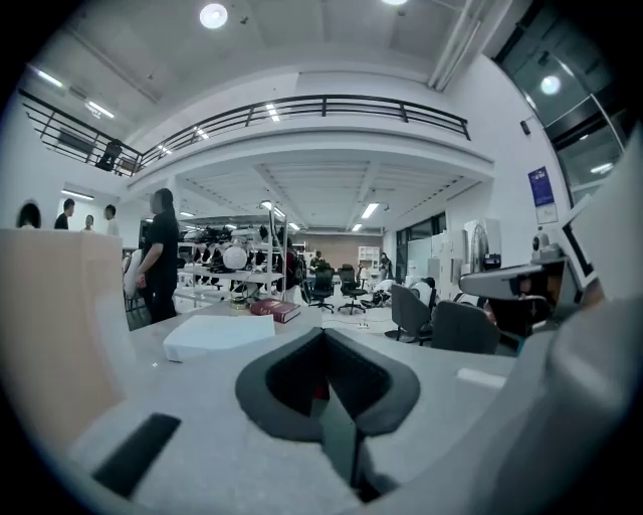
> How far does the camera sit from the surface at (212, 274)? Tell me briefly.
Looks like 6.0 ft.
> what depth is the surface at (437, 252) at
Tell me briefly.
Roughly 8.2 ft.
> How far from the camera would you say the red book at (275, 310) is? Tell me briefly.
Roughly 2.2 ft.
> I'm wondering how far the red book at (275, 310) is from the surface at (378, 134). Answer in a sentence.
I get 7.2 ft.
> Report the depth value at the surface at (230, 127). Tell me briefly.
Close to 6.8 ft.
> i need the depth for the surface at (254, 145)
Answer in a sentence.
I'd estimate 5.6 ft.
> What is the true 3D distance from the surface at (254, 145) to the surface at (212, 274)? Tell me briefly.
6.1 ft
